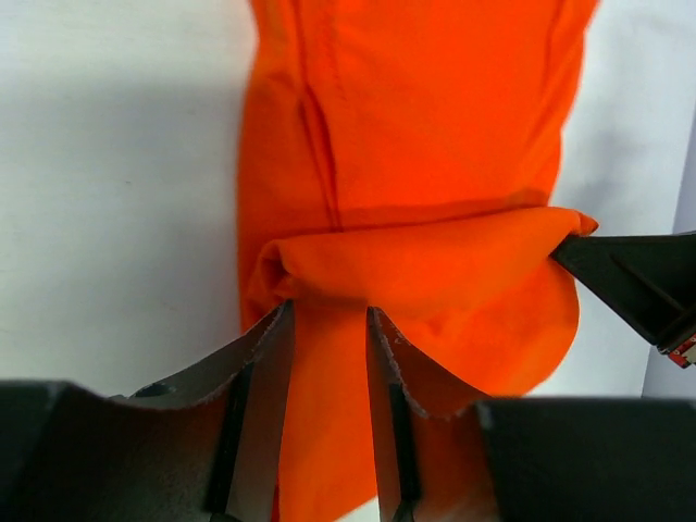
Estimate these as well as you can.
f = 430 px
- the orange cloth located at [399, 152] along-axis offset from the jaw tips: 8.0 centimetres
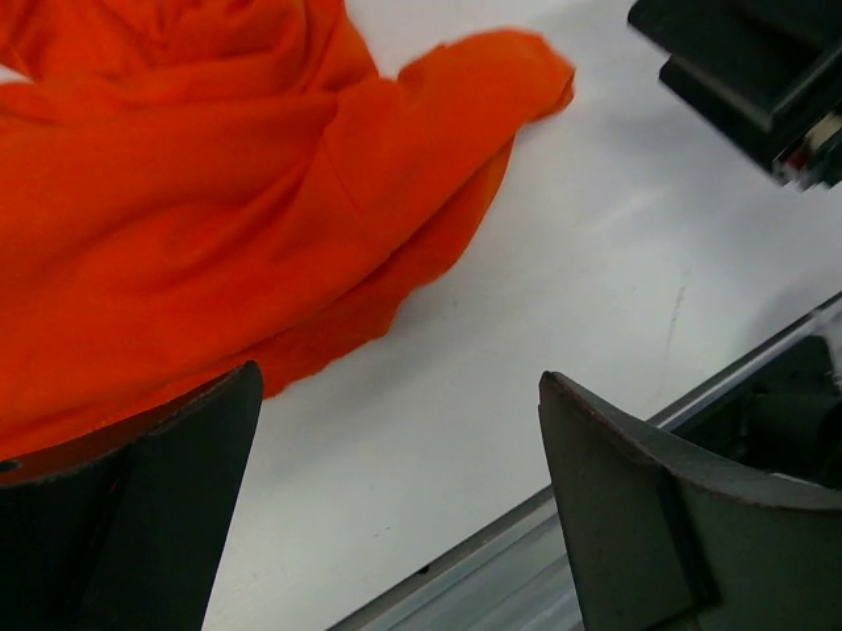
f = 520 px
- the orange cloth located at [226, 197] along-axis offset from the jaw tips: 10.8 centimetres
